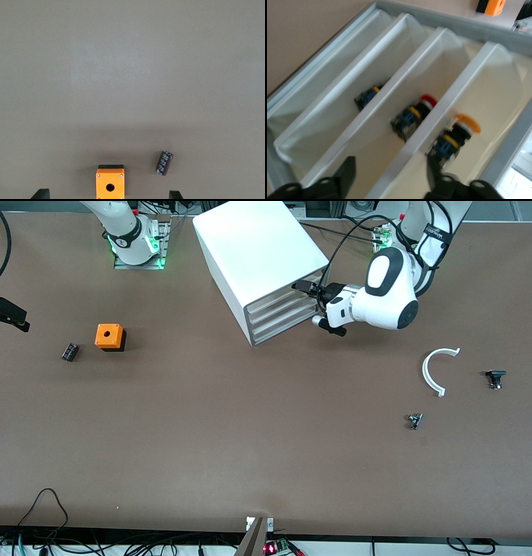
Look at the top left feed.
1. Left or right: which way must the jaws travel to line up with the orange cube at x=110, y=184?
My answer: left.
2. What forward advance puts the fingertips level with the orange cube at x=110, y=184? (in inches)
14.2 in or so.
